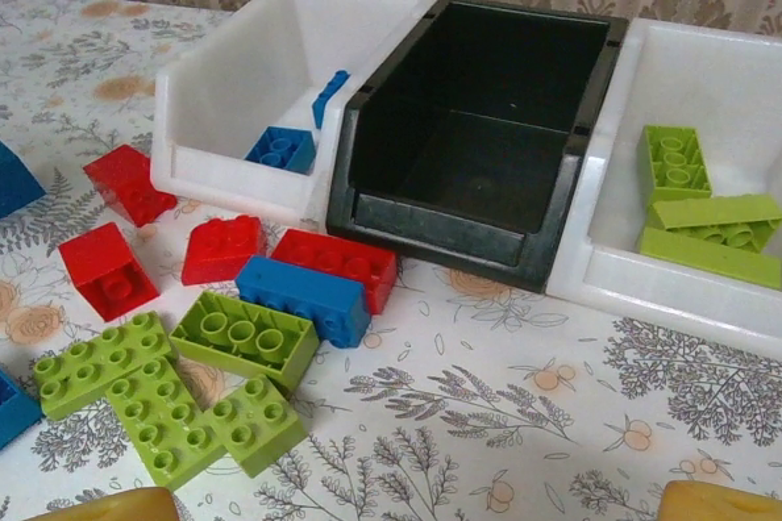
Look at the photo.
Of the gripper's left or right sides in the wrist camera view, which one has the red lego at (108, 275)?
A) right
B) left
B) left
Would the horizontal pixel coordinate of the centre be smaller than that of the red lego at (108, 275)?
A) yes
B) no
B) no
